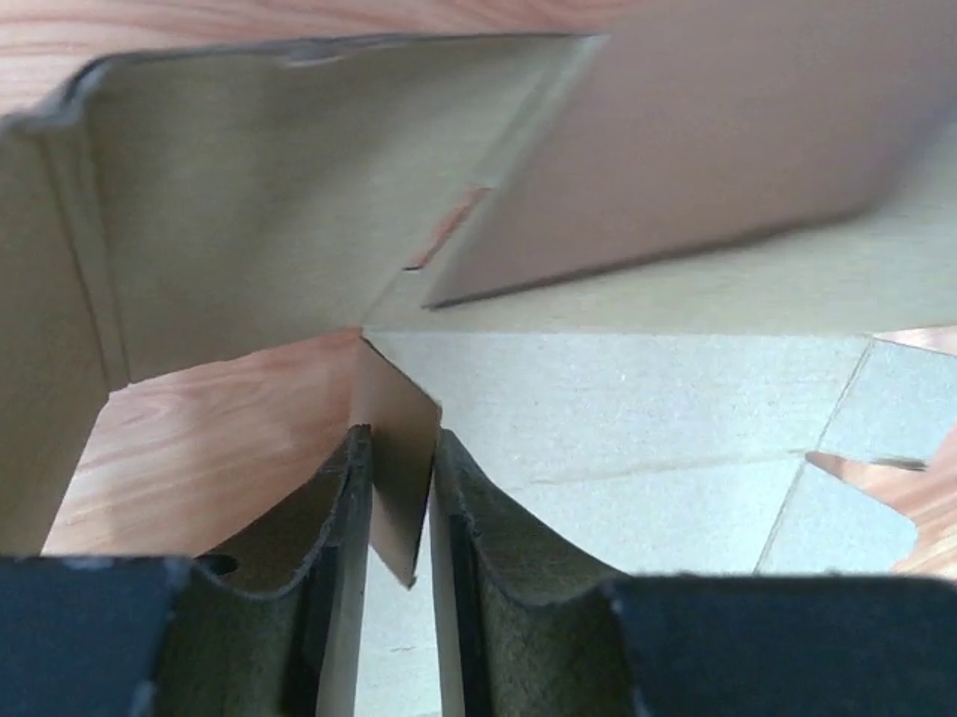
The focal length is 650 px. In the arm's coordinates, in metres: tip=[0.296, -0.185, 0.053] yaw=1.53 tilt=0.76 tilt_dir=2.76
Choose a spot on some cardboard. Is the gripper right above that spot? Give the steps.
Cardboard: pixel (190, 217)
Going straight down, the gripper lands at: (400, 440)
Offset right in the picture ≈ -0.044 m
Offset up in the picture ≈ 0.048 m
Picture right, in the arm's axes = (cos(yaw), sin(yaw)) = (cos(1.53), sin(1.53)) = (0.041, 0.999)
Picture up, in the arm's axes = (-sin(yaw), cos(yaw)) = (-0.999, 0.041)
Move = offset right × picture right + offset up × picture up = -0.044 × (0.041, 0.999) + 0.048 × (-0.999, 0.041) = (-0.050, -0.042) m
Goal = tip + move = (0.296, -0.185) + (-0.050, -0.042) = (0.246, -0.227) m
Length of the move = √((-0.050)² + (-0.042)²) = 0.065 m
Lined up (within 0.02 m)? 0.065 ≥ 0.02, so no
